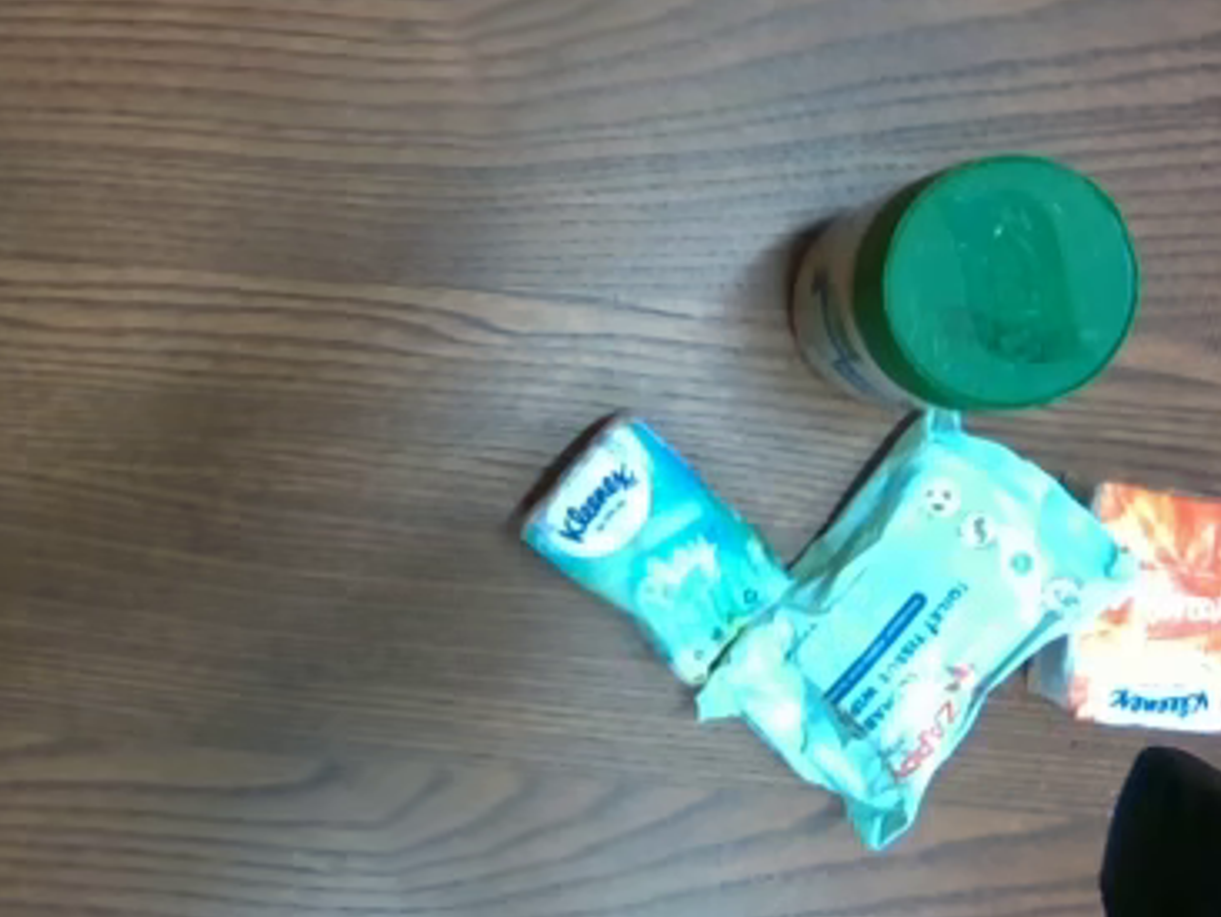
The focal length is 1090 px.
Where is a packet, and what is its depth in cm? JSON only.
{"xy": [962, 565], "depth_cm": 33.1}
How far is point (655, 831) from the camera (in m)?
0.37
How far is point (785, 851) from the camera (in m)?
0.37
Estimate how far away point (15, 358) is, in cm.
36.7
